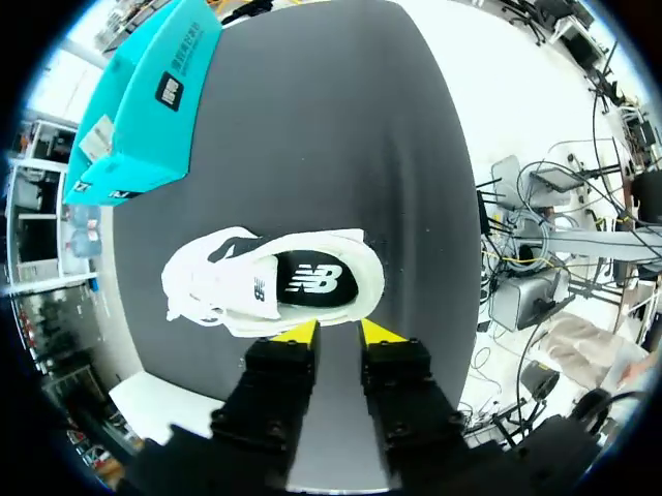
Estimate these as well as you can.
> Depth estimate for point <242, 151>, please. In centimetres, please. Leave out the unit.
26.3
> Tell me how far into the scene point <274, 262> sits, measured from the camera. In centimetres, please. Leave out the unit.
18.4
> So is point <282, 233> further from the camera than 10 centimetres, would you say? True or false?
True
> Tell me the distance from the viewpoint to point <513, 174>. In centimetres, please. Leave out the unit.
63.6
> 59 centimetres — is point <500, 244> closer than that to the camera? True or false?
False
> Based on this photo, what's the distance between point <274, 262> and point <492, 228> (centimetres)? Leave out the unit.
102.6
